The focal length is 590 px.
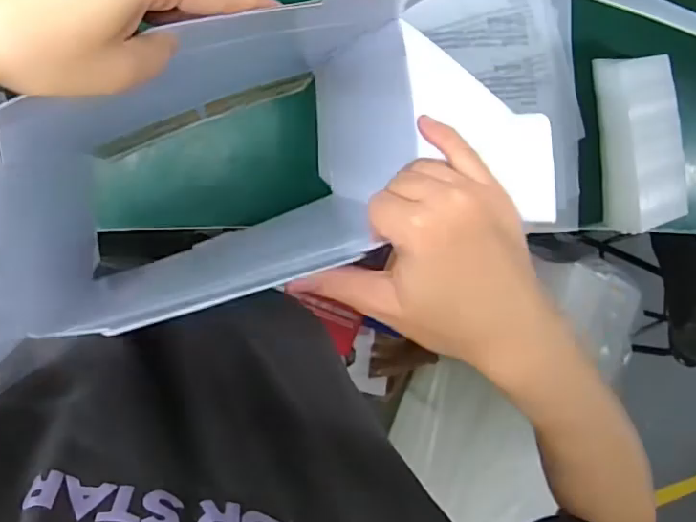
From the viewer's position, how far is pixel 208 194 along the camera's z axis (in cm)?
63.7

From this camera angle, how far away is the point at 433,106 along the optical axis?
0.33m

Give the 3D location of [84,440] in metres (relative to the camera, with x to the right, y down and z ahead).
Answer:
(-0.126, 0.089, 0.257)

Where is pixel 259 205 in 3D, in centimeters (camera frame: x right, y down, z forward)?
(-9.3, -5.9, 61.8)

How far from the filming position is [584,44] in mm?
797

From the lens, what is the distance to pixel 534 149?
31.3 cm

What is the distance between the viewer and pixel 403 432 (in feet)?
5.46

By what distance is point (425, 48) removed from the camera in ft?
1.07

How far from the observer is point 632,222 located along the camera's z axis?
81.9cm

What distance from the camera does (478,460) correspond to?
4.506 feet

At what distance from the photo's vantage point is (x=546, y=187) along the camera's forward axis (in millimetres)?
317
